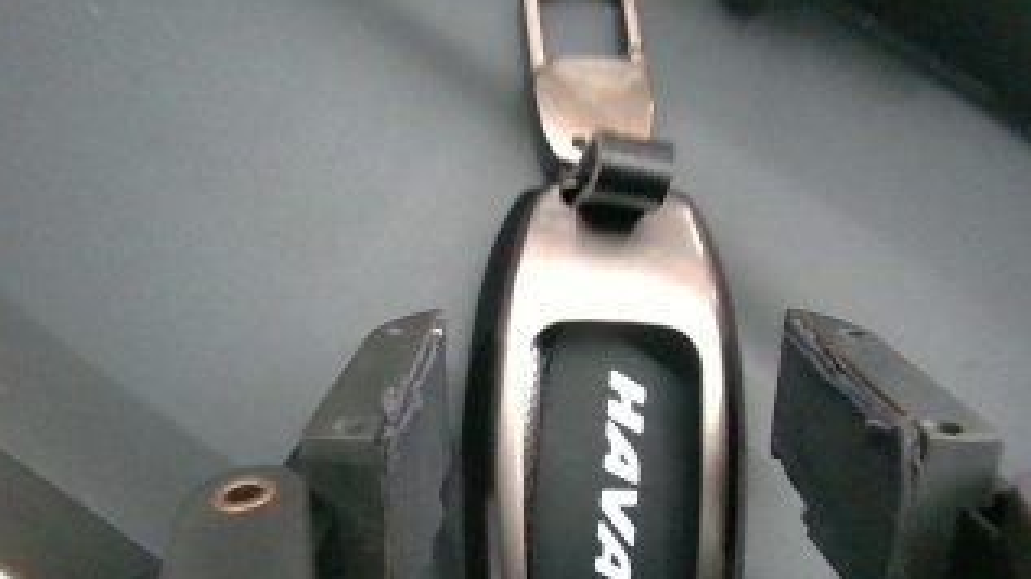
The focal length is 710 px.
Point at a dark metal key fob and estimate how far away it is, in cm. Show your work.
Pixel: (603, 382)
Endpoints: (479, 336), (733, 336)
Span in the image = 733 − 479 = 254 px
Actual span ≈ 3.3 cm
Distance from the camera = focal length × actual span / span in the image = 710 × 3.3 / 254 = 9.2 cm
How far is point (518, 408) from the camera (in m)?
0.089
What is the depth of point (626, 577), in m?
0.086
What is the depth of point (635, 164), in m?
0.091
